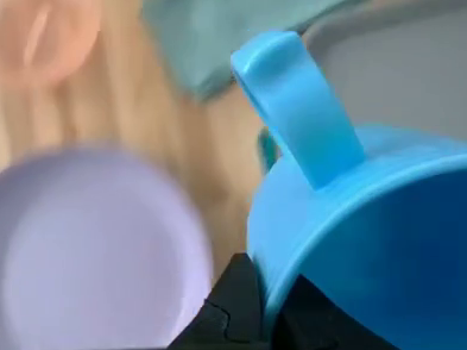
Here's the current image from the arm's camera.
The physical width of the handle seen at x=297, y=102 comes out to 1.4 centimetres.
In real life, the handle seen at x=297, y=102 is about 3.3 centimetres long.
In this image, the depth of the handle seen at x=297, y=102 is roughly 7.7 centimetres.
